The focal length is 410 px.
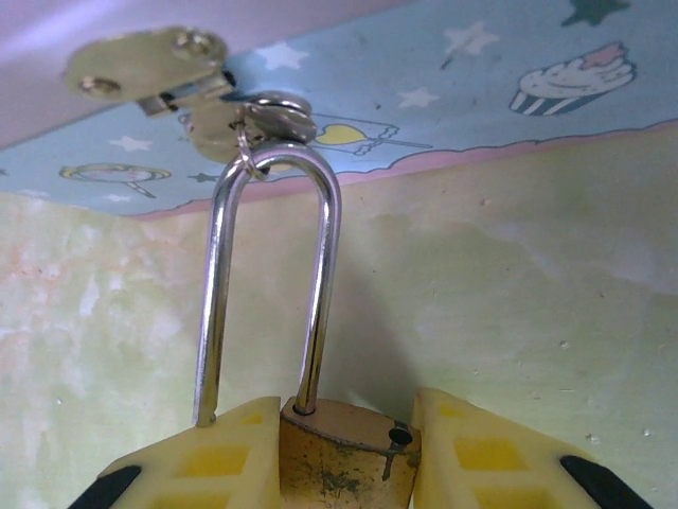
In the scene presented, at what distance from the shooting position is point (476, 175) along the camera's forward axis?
0.096m

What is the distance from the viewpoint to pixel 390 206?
103 mm

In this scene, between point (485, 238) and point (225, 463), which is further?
point (485, 238)

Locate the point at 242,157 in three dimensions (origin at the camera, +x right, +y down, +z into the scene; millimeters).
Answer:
(-17, -17, 70)

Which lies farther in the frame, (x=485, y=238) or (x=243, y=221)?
(x=243, y=221)

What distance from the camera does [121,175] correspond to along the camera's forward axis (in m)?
0.091

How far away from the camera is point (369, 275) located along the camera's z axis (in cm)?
10.4

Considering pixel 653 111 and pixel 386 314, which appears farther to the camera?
pixel 386 314

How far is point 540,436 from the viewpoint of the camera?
7.0cm

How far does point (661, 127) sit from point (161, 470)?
0.362 ft

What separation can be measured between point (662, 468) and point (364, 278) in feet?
0.229

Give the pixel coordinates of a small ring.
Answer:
(245, 157)

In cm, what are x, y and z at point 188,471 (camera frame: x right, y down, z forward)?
(-2.5, 3.5, 6.7)

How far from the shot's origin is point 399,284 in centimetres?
10.1

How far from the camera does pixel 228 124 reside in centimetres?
6.9

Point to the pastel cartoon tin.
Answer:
(477,85)

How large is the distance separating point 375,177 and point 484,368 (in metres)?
0.052

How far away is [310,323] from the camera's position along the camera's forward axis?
87 millimetres

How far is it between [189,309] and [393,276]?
0.217 feet
